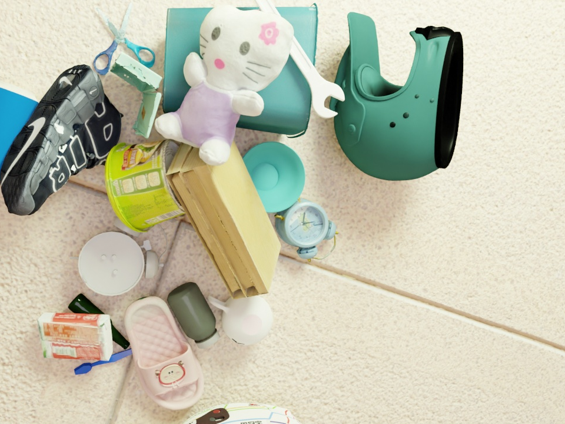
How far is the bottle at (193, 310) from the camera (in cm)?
93.6
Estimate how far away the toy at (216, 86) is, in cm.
72.5
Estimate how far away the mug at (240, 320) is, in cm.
94.2
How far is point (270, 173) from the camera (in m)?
0.923
